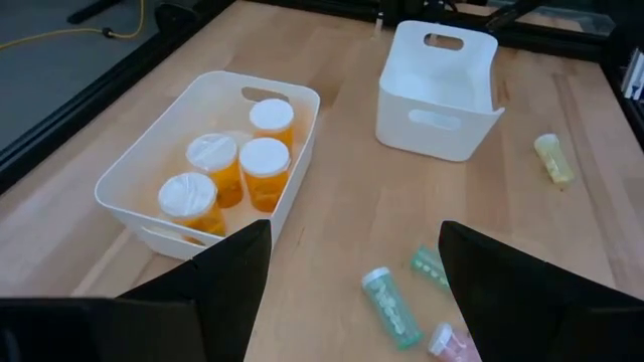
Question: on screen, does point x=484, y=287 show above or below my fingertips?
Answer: below

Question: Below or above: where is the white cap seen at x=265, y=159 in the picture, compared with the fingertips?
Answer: above

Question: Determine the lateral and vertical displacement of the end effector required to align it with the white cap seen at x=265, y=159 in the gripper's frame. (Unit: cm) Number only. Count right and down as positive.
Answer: -6.5, 2.4

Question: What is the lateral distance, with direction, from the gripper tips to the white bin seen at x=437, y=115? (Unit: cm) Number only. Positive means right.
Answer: 11.8

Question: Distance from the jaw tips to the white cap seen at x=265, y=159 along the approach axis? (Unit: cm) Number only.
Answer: 18.8

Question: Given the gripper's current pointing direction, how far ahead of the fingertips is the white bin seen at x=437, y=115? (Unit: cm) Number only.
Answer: 28.2

